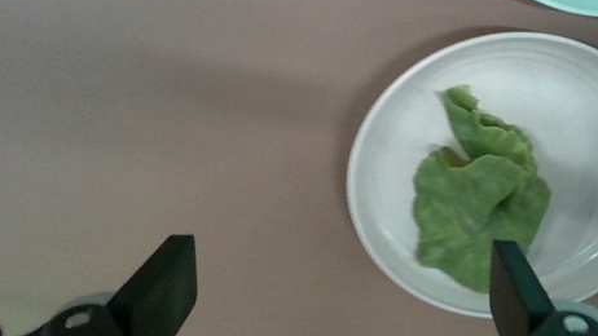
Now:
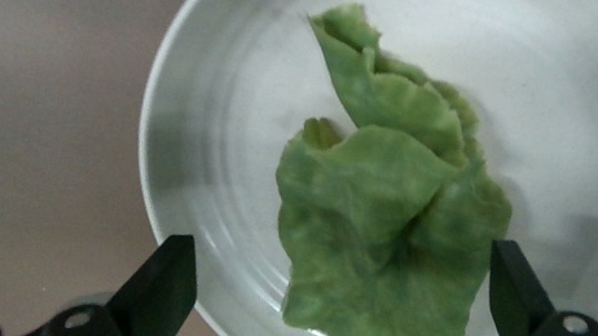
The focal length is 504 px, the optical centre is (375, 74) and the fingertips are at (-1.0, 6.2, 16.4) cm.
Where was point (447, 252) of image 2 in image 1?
[519, 217]
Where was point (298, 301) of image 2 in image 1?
[426, 251]
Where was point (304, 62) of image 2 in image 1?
[434, 116]
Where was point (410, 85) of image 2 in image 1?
[504, 132]
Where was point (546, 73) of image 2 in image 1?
[569, 119]
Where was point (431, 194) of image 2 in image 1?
[513, 187]
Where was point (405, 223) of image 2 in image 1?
[497, 203]
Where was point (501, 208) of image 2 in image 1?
[546, 192]
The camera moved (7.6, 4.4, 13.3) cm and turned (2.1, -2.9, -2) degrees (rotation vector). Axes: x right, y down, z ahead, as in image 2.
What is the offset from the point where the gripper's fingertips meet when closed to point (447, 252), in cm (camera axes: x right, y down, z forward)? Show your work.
Match in image 1: (519, 217)
Lens distortion: small
Without the rotation = (519, 217) rotated by (-2.1, 2.9, 2) degrees = (543, 245)
Parallax in x = 543 - 447 = 96 px
Pixels from centre = 543 - 375 = 168 px
Depth = (focal length * move right - pixels from centre * move ahead) / parallax = (504 * 7.6 - 168 * 13.3) / 96 = (3830.4 - 2234.4) / 96 = 1596 / 96 = 16.6 cm
Right of the camera = (x - centre x) * depth / focal length = (447 - 375) * 16.6 / 504 = 2.4 cm
Down from the camera = (y - centre y) * depth / focal length = (252 - 74) * 16.6 / 504 = 5.9 cm
Offset = (right, down, depth) - fingertips = (2.4, 5.9, 16.6) - (-1.0, 6.2, 16.4) = (3.4, -0.3, 0.2) cm
If I closed now, would that point be between the fingertips? maybe
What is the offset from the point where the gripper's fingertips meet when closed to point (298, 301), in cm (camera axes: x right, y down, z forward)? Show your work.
Match in image 1: (426, 251)
Lens distortion: small
Without the rotation = (426, 251) rotated by (-2.1, 2.9, 2) degrees = (446, 275)
Parallax in x = 446 - 298 = 148 px
Pixels from centre = 446 - 375 = 71 px
Depth = (focal length * move right - pixels from centre * move ahead) / parallax = (504 * 7.6 - 71 * 13.3) / 148 = (3830.4 - 944.3) / 148 = 2886.1 / 148 = 19.5 cm
Right of the camera = (x - centre x) * depth / focal length = (298 - 375) * 19.5 / 504 = -3.0 cm
Down from the camera = (y - centre y) * depth / focal length = (301 - 74) * 19.5 / 504 = 8.8 cm
Offset = (right, down, depth) - fingertips = (-3.0, 8.8, 19.5) - (-1.0, 6.2, 16.4) = (-2.0, 2.6, 3.1) cm
If I closed now, would that point be between the fingertips? no
